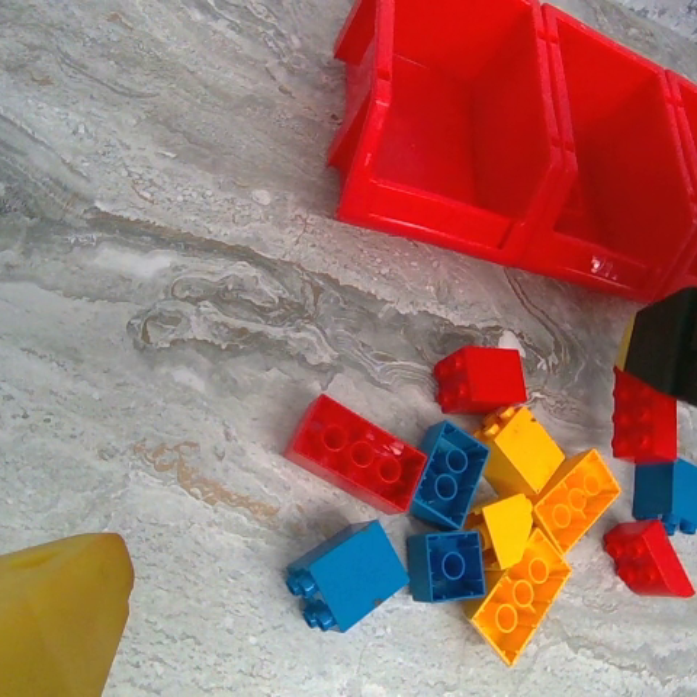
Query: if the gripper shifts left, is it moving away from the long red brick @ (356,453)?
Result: no
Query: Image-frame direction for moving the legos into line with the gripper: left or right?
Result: left
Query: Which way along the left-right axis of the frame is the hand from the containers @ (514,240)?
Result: left
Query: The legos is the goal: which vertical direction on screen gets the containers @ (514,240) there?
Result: down
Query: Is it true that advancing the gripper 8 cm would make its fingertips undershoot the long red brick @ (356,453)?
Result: yes
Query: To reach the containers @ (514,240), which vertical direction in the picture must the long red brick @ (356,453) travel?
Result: up
